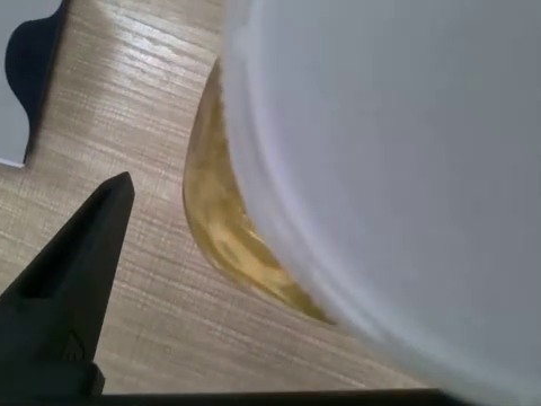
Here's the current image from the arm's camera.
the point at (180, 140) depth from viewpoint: 19.0 centimetres.
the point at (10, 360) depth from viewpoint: 6.0 centimetres.
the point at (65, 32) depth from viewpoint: 18.9 centimetres.
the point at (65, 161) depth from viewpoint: 19.2 centimetres.
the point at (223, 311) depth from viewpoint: 19.1 centimetres.
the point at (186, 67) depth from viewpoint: 19.0 centimetres.
